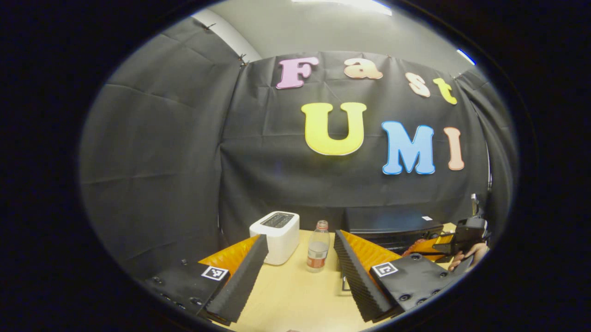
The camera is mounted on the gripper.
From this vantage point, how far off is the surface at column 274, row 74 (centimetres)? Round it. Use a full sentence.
Looking through the camera, the surface at column 274, row 74 is about 87 cm away.
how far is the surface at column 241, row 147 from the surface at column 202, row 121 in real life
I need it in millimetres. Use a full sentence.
A straight line from the surface at column 202, row 121 to the surface at column 241, row 147 would be 292 mm long.
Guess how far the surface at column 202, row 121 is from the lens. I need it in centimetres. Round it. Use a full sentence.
In camera coordinates, the surface at column 202, row 121 has a depth of 66 cm.
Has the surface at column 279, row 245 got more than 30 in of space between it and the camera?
No.
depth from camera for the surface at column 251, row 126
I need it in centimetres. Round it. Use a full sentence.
Relative to the camera, the surface at column 251, row 126 sits at a depth of 81 cm.
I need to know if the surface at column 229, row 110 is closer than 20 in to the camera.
No.
